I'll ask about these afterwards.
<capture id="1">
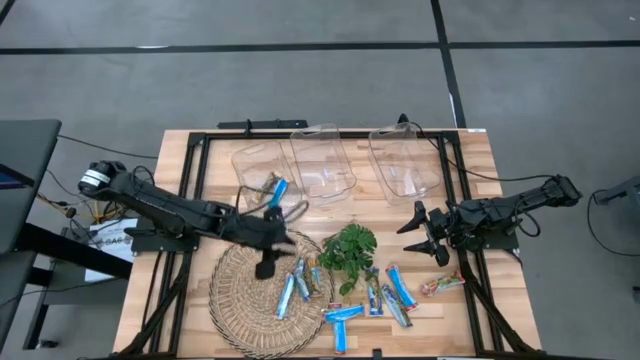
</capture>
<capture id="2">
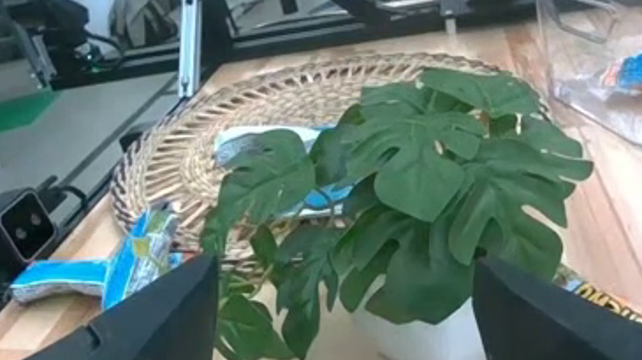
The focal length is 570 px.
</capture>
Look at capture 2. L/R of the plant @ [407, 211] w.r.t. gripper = Right.
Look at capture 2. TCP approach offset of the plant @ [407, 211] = 7.1cm.
